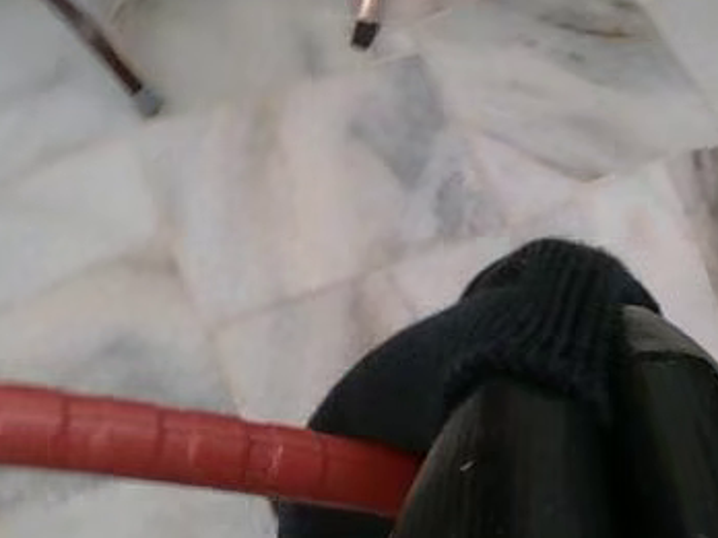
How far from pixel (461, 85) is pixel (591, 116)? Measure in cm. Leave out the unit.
15.2
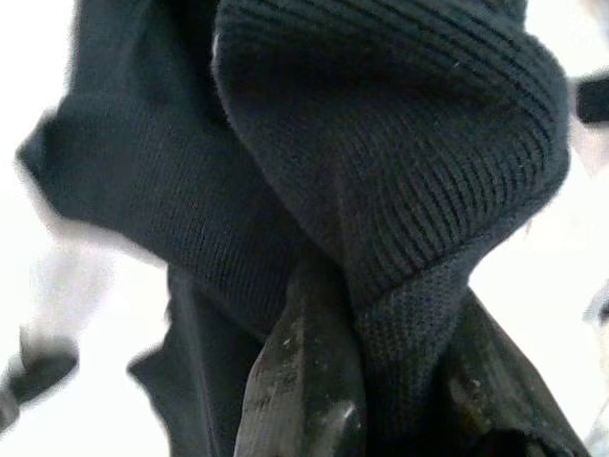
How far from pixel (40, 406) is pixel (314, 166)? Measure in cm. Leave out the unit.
69.9
